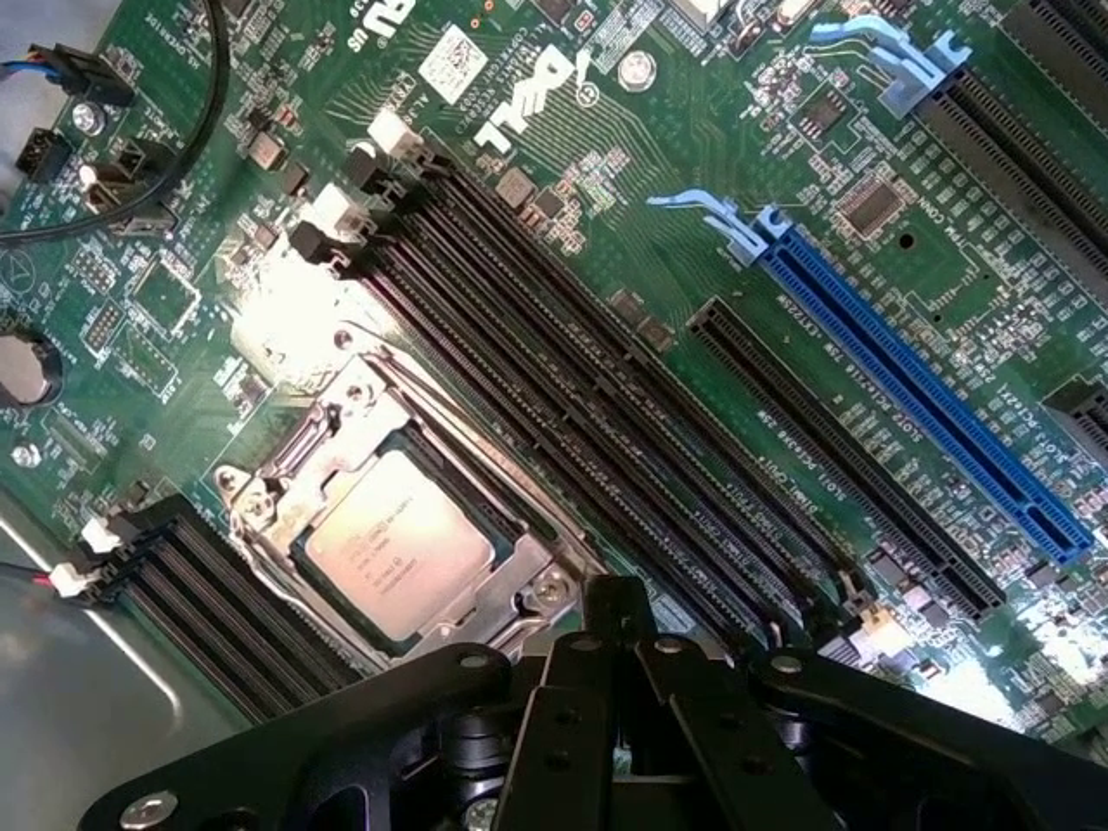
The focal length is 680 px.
Operator: What width must the gripper clear to close on the cpu at pixel (411, 541), in centimeters?
Robot: ~3.8cm
Operator: From where this photo was taken, how far away is the cpu at pixel (411, 541), in centimeters?
Robot: ~17.4cm
Operator: Give me the depth of the board at pixel (572, 104). Give it in centimeters.
Robot: ~15.0cm
